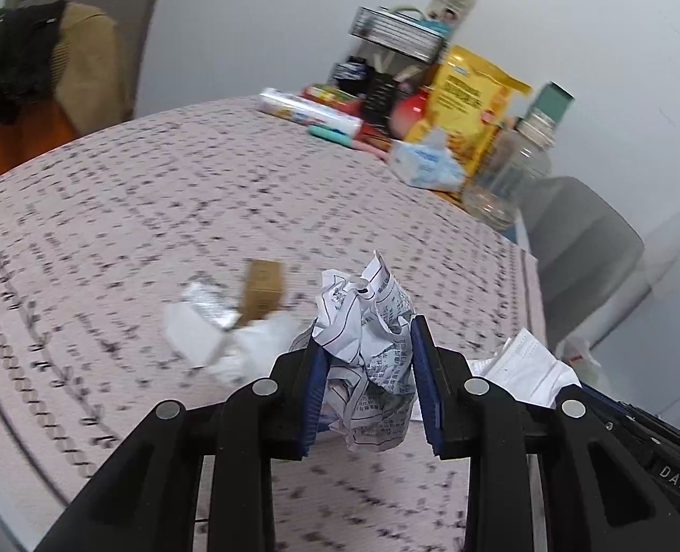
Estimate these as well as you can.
Give me the direct distance from the small brown cardboard box at (261, 289) to the point at (324, 461).
[A] 12.7 centimetres
[B] 26.3 centimetres
[C] 54.7 centimetres
[D] 113.7 centimetres
=> [A] 12.7 centimetres
Compare the small brown cardboard box at (261, 289) with the flat white pleated sheet at (522, 367): which one is closer to the camera?
[A] the flat white pleated sheet
[B] the small brown cardboard box
=> [A] the flat white pleated sheet
So which is further, the point at (411, 497) or the counter at (103, 201)?
[A] the counter at (103, 201)
[B] the point at (411, 497)
=> [A] the counter at (103, 201)
Quick one: the point at (487, 195) nearer the lens than the crinkled silvery wrapper at (206, 304)?
[A] Yes
[B] No
=> [B] No
Give me the depth of the point at (335, 30).
[A] 321.6 centimetres
[B] 87.5 centimetres
[C] 167.7 centimetres
=> [B] 87.5 centimetres
